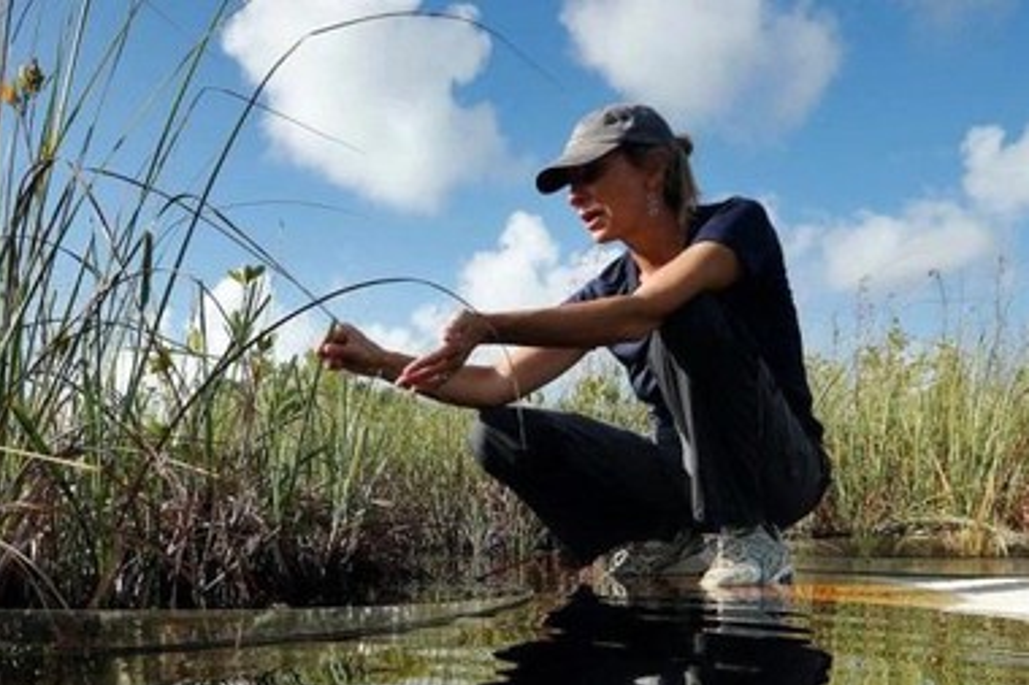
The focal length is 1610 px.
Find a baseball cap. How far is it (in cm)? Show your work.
Location: (605, 139)
Opposite edges: (537, 177), (659, 115)
Span in the image = sqrt((659 - 537)^2 + (177 - 115)^2) = 137 px
Actual span: about 23.6 cm
Depth = focal length * actual span / span in the image = 1610 * 23.6 / 137 = 277.3 cm
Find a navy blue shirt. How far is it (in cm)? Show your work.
Location: (740, 304)
Opposite edges: (626, 253), (821, 429)
Span in the image = sqrt((821 - 626)^2 + (429 - 253)^2) = 263 px
Actual span: about 45.8 cm
Depth = focal length * actual span / span in the image = 1610 * 45.8 / 263 = 280.4 cm
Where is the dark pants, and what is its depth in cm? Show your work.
Location: (672, 469)
Opposite edges: (491, 475), (797, 421)
Span in the image = sqrt((797 - 491)^2 + (475 - 421)^2) = 311 px
Actual span: about 57.8 cm
Depth = focal length * actual span / span in the image = 1610 * 57.8 / 311 = 299.2 cm
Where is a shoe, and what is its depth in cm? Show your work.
Location: (659, 559)
Opposite edges: (605, 567), (708, 553)
Span in the image = sqrt((708 - 605)^2 + (567 - 553)^2) = 104 px
Actual span: about 21.3 cm
Depth = focal length * actual span / span in the image = 1610 * 21.3 / 104 = 329.7 cm
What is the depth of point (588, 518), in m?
3.236
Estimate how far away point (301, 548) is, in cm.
305.8
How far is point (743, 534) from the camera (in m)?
2.969
